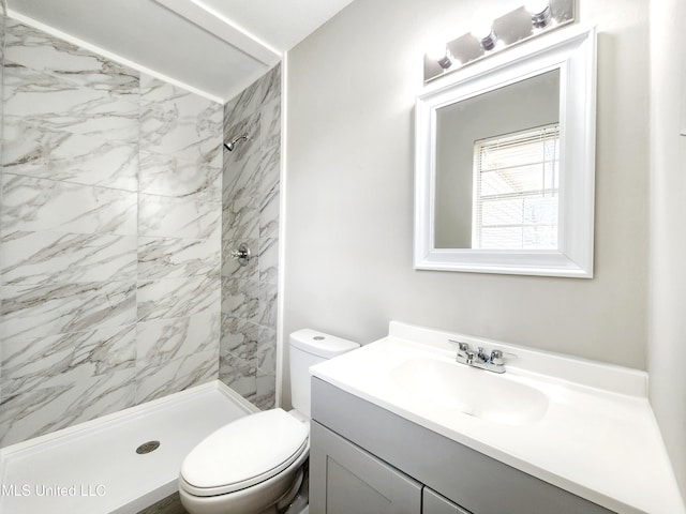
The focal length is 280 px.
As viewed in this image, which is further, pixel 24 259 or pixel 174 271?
pixel 174 271

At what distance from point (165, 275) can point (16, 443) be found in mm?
1128

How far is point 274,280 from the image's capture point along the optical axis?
1804 mm

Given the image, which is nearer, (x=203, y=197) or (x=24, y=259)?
(x=24, y=259)

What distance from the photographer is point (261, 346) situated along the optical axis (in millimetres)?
1908

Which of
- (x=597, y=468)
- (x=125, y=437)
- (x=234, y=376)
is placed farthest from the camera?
(x=234, y=376)

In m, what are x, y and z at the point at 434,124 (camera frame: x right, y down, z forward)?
(0.36, -0.52, 1.11)

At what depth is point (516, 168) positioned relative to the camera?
3.13 feet

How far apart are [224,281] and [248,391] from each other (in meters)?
0.86

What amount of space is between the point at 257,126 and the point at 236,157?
33 centimetres

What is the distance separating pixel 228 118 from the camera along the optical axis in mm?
2256

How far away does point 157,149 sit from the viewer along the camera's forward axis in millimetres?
1978

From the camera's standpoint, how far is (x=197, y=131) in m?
2.19

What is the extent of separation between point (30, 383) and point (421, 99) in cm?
247

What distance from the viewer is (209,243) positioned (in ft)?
7.48

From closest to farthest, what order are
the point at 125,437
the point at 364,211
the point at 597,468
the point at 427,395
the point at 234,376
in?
the point at 597,468 < the point at 427,395 < the point at 364,211 < the point at 125,437 < the point at 234,376

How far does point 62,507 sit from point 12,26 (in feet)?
7.87

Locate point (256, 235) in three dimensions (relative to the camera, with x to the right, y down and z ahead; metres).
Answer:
(-0.59, -0.15, 1.96)

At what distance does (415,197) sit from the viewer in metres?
1.14

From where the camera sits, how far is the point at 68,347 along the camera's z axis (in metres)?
1.67

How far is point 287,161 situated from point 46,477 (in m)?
2.07

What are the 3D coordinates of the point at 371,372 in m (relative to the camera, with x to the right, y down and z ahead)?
(0.09, 0.37, 0.91)

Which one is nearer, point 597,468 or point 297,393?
point 597,468
